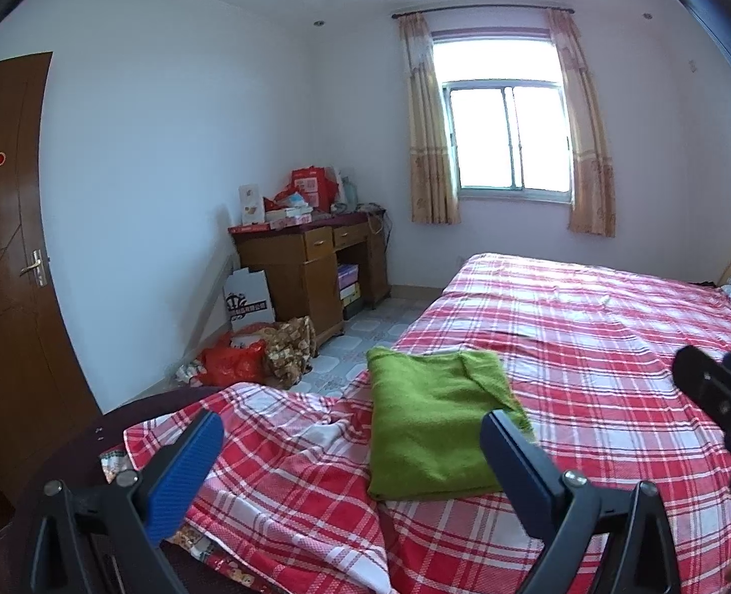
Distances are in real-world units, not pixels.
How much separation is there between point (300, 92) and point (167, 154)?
1.348 metres

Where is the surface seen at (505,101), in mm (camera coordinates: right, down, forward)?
(1062, -1481, 1785)

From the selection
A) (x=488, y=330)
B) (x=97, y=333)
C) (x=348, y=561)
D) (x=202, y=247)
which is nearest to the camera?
(x=348, y=561)

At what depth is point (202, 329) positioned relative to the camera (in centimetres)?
157.3

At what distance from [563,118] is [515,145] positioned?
477 mm

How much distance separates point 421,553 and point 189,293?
1656 mm

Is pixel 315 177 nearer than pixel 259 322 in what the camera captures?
No

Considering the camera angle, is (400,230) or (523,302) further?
(400,230)

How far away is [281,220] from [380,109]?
1400mm

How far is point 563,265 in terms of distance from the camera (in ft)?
3.978

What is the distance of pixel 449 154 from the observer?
1985mm

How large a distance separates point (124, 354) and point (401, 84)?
260.8 centimetres

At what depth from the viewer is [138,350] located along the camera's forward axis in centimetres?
121.0

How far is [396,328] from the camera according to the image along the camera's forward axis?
1.976 meters

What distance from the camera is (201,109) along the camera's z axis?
137.3cm

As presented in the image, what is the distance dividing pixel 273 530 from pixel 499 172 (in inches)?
94.20

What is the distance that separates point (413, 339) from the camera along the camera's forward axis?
64.8 centimetres

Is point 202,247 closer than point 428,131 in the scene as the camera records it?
Yes

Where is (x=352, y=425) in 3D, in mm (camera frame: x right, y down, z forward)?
(-17, 171, 385)

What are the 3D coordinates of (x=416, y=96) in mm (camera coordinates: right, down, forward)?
(396, -1506, 1925)

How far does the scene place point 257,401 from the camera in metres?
0.432

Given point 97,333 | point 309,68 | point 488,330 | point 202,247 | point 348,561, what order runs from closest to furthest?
point 348,561 < point 488,330 < point 97,333 < point 202,247 < point 309,68

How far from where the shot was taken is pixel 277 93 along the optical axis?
6.179ft
